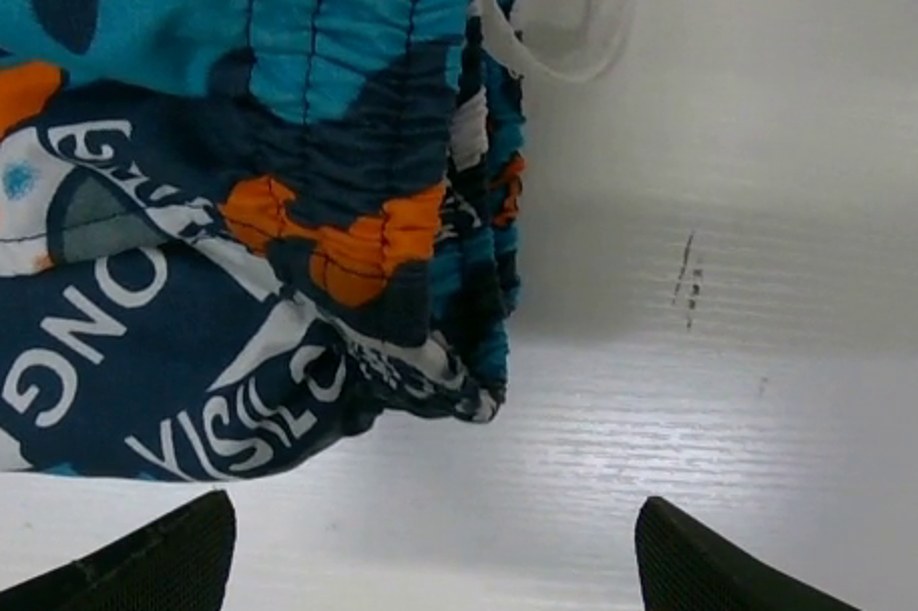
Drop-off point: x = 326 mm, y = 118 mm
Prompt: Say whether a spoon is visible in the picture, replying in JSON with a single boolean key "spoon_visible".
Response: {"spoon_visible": false}

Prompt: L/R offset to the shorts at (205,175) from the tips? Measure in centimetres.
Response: Around 4.0 centimetres to the left.

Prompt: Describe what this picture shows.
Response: A patterned navy, teal, orange and white garment with a gathered elastic edge lies on a white surface, with two dark gripper fingertips at the bottom of the view.

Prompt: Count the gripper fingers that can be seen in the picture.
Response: There are two gripper fingers in view.

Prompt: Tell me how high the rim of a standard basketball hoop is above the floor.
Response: A standard basketball rim is 10 feet (about 3.05 metres) above the floor.

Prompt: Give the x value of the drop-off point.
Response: 326 mm

